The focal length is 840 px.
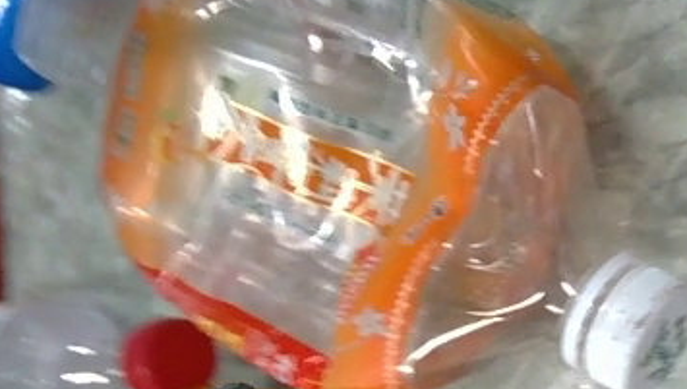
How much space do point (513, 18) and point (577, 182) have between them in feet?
0.16

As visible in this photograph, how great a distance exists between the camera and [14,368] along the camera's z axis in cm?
38.4

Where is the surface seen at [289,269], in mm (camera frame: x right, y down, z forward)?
(-15, 23, 258)

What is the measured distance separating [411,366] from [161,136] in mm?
110

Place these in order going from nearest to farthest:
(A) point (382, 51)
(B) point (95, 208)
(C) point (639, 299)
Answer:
1. (C) point (639, 299)
2. (A) point (382, 51)
3. (B) point (95, 208)

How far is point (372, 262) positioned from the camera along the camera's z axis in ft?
0.75

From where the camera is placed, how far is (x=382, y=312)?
0.22 m

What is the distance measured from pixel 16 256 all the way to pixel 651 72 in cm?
39.5

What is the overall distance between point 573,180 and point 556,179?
0.01 metres

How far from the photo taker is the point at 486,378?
258mm

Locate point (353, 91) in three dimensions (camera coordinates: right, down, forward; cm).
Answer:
(0.3, -2.7, 23.5)

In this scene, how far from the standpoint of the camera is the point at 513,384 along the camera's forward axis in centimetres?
25.0

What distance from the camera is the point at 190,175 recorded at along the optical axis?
0.895 feet

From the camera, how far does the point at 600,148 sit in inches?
9.07

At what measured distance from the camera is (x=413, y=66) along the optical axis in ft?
0.72

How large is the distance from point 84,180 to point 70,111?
37 millimetres

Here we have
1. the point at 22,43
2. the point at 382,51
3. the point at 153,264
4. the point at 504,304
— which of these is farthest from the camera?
the point at 22,43

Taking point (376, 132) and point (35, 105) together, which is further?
point (35, 105)

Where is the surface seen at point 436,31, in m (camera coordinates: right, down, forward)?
(0.024, -0.040, 0.214)

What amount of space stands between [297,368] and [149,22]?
110 millimetres

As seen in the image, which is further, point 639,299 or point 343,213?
point 343,213

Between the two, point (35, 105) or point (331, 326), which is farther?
point (35, 105)

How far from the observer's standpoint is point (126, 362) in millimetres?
326
